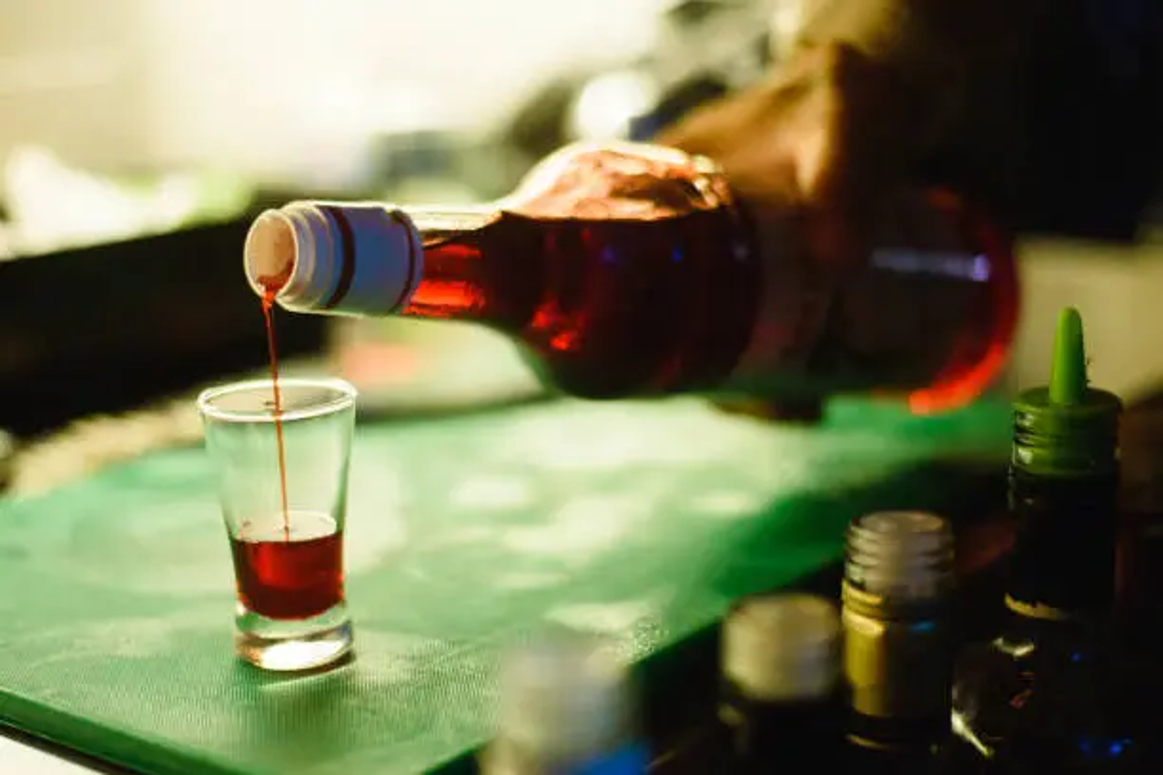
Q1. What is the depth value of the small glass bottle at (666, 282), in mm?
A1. 690

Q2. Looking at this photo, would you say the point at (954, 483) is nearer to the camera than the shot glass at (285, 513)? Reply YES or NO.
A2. NO

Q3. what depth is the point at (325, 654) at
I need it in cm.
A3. 62.6

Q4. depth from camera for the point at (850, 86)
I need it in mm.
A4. 745

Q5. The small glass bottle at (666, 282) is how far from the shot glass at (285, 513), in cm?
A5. 13.5

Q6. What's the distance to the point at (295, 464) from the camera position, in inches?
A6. 24.7

